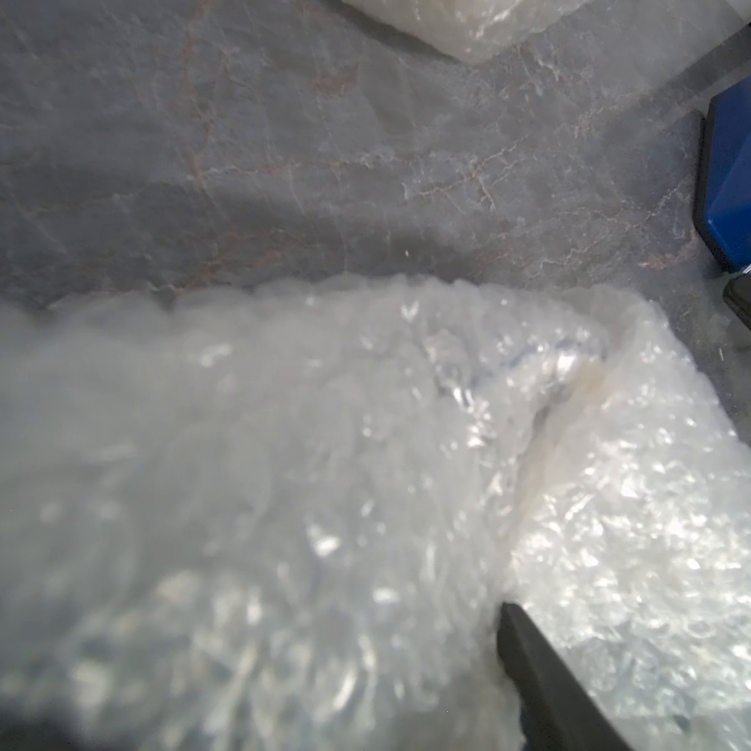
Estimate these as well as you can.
Describe the move, relative to the hand, that would put the fingertips at the bubble wrap at (469, 29).
(A) left 2.1 cm, then up 11.7 cm, then forward 8.8 cm
(B) left 2.1 cm, then down 11.7 cm, then forward 8.8 cm
(C) right 2.1 cm, then up 11.7 cm, then forward 8.8 cm
(D) right 2.1 cm, then down 11.7 cm, then forward 8.8 cm
(C)
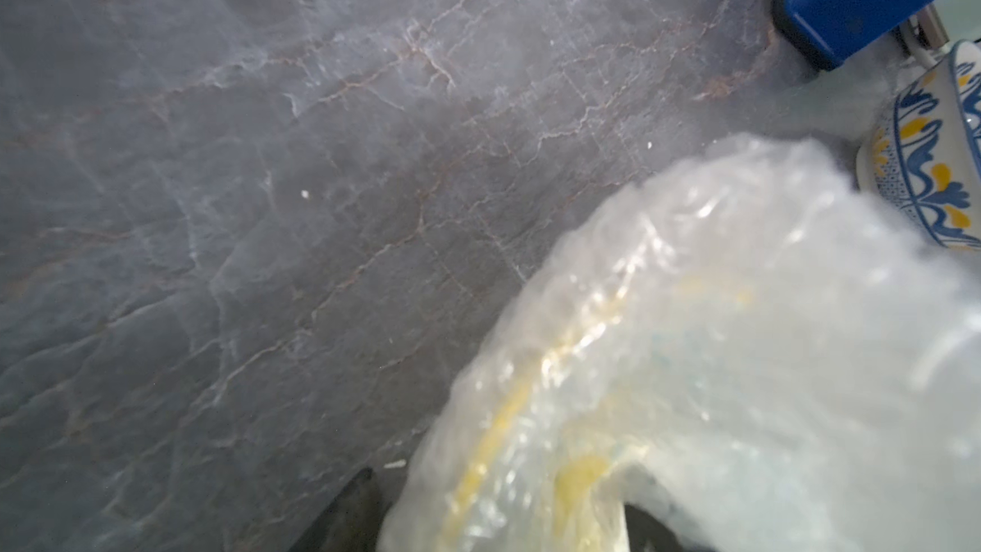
Describe the move, relative to the hand, that would put the fingertips at the blue-patterned bowl at (947, 162).
(A) left 22.9 cm, then down 4.5 cm, then forward 13.1 cm
(B) left 22.9 cm, then up 4.5 cm, then forward 13.1 cm
(C) right 22.9 cm, then up 4.5 cm, then forward 13.1 cm
(D) right 22.9 cm, then down 4.5 cm, then forward 13.1 cm
(C)
